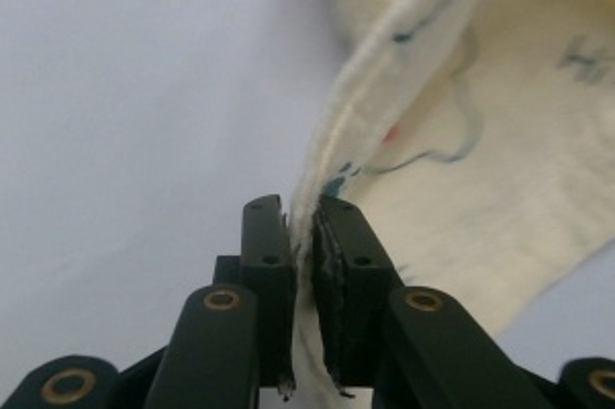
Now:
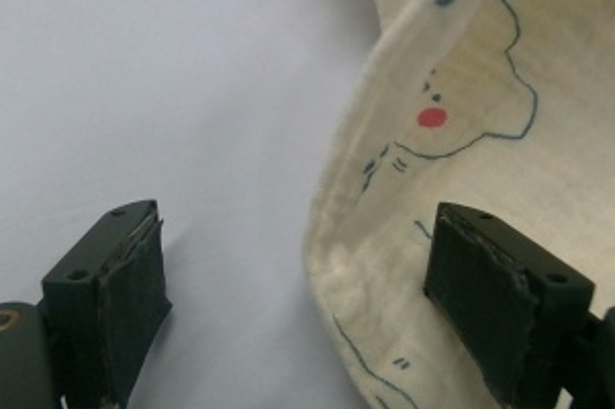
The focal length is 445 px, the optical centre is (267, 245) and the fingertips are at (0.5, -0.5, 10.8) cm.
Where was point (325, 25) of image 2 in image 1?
[305, 57]
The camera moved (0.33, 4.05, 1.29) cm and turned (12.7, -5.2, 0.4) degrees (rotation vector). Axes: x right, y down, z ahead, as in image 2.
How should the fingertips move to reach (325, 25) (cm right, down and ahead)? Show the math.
Match in image 1: (305, 57)
Lens distortion: small
Corrected for the turn = (305, 57) rotated by (-12.7, 5.2, -0.4) degrees = (342, 163)
Parallax in y = 163 - 25 = 138 px
Pixels from centre = 163 - 245 = -82 px
Depth = (focal length · move down - pixels from centre · move ahead) / parallax = (445 · 4.05 - (-82) · 1.29) / 138 = (1802.25 - (-105.78)) / 138 = 1908.03 / 138 = 13.8 cm
Right of the camera = (x - centre x) · depth / focal length = (325 - 267) · 13.8 / 445 = 1.8 cm
Down from the camera = (y - centre y) · depth / focal length = (25 - 245) · 13.8 / 445 = -6.8 cm
From the fingertips = (right, down, depth) - fingertips = (1.8, -6.8, 13.8) - (0.5, -0.5, 10.8) = (1.3, -6.3, 3.0) cm
Between the fingers? no
